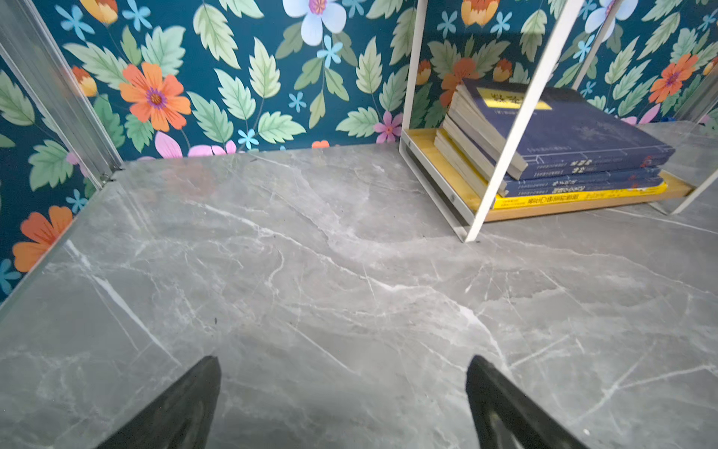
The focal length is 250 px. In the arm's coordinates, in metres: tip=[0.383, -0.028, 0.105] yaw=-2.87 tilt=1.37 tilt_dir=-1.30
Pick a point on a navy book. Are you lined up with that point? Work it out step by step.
Navy book: at (572, 136)
Going straight down, the gripper lands at: (341, 445)
Error right in the image ≈ 0.236 m
Error up in the image ≈ 0.209 m
Image right, in the arm's axes = (cos(yaw), sin(yaw)) = (cos(-2.87), sin(-2.87)) = (-0.963, -0.268)
Image up, in the arm's axes = (-sin(yaw), cos(yaw)) = (0.268, -0.963)
Move = error right × image right + error up × image up = 0.236 × (-0.963, -0.268) + 0.209 × (0.268, -0.963) = (-0.171, -0.265) m
Target = tip + move = (0.383, -0.028) + (-0.171, -0.265) = (0.212, -0.293) m
Length of the move = √((-0.171)² + (-0.265)²) = 0.315 m
Lined up (within 0.02 m)? 0.315 ≥ 0.02, so no
